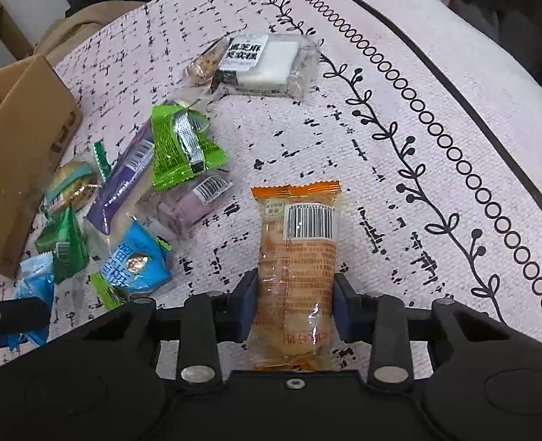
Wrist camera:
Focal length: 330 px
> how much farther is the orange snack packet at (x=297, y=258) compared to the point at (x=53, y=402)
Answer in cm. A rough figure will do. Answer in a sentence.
Relative to the camera, the orange snack packet at (x=297, y=258) is deeper than the point at (x=53, y=402) by 9 centimeters.
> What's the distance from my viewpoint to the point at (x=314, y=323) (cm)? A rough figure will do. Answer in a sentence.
Looking through the camera, the point at (x=314, y=323) is about 12 centimeters away.
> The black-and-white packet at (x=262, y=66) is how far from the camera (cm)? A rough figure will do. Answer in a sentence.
The estimated depth of the black-and-white packet at (x=262, y=66) from the camera is 22 centimeters.
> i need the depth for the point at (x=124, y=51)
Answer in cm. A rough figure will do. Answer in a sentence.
Along the camera's viewing axis, the point at (x=124, y=51) is 35 centimeters out.
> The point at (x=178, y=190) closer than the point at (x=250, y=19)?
Yes
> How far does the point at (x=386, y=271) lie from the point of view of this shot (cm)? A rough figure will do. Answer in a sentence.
Measured from the camera, the point at (x=386, y=271) is 16 centimeters away.
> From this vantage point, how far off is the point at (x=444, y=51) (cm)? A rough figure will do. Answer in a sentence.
The camera sees the point at (x=444, y=51) at a depth of 20 centimeters.
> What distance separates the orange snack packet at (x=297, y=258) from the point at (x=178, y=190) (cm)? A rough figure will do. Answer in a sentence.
In the real scene, the orange snack packet at (x=297, y=258) and the point at (x=178, y=190) are separated by 9 centimeters, point to point.
